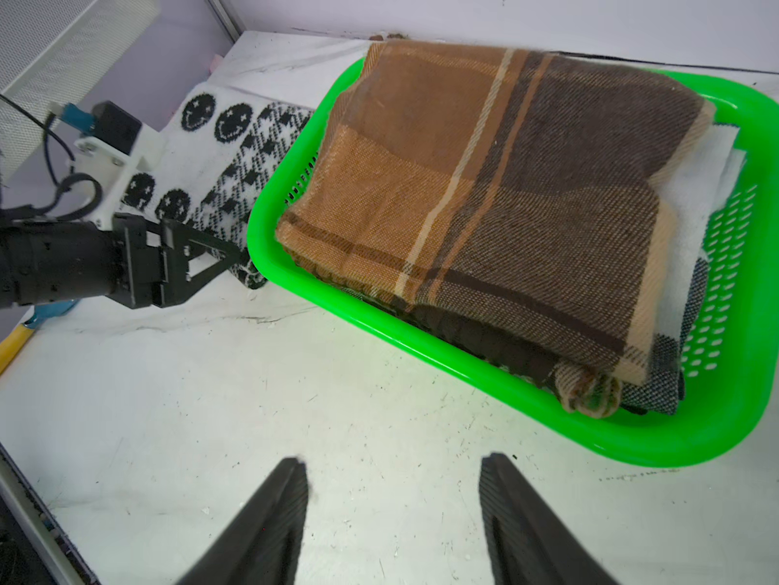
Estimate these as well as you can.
The planar move that aligns the end effector with the green basket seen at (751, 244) is 221mm right and 20mm up.
Measured along the approach axis, the fingertips are short of the green basket by 130mm.
